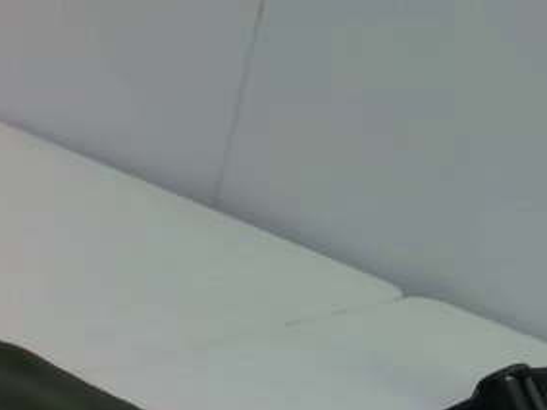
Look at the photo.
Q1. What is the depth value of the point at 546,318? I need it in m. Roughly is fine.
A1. about 0.85 m

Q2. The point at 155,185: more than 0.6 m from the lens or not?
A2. yep

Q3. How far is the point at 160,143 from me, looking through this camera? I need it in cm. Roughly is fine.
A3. about 104 cm

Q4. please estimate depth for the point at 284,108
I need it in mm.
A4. about 967 mm

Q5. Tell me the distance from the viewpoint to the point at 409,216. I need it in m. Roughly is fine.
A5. about 0.91 m

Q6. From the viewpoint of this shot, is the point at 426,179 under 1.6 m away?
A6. yep

